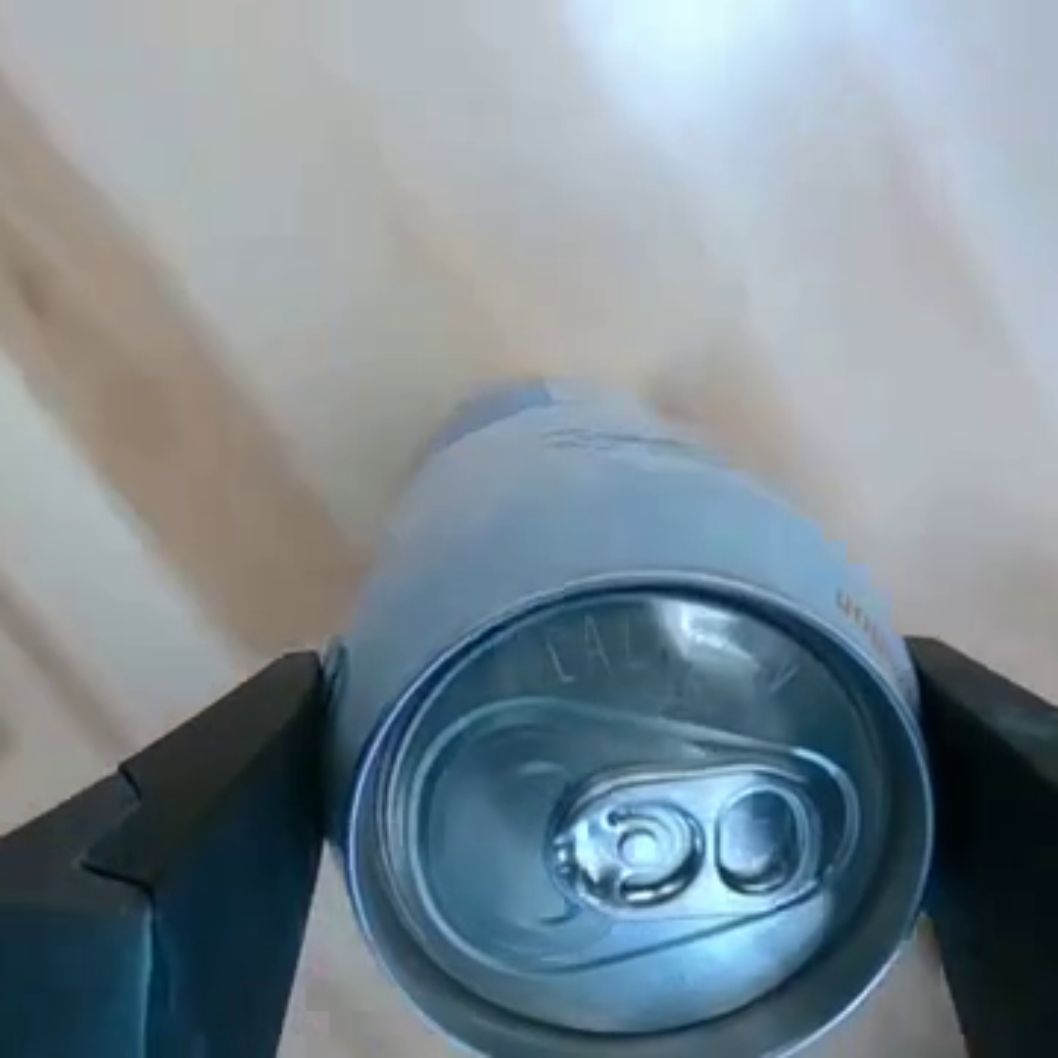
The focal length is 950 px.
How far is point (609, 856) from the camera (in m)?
0.089
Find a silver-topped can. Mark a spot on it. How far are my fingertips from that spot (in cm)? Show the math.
Where the fingertips would meet: pixel (580, 700), depth ≈ 10.9 cm
Silver-topped can: pixel (630, 803), depth ≈ 8.8 cm
Ahead = object depth − fingertip depth = 8.8 − 10.9 = -2.1 cm
Right of the fingertips ≈ 0.3 cm
Down from the fingertips ≈ 0.6 cm
Distance = √(ahead² + right² + down²) = √((-2.1)² + 0.3² + 0.6²) = 2.2 cm
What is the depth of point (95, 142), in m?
0.190
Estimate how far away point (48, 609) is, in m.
0.216
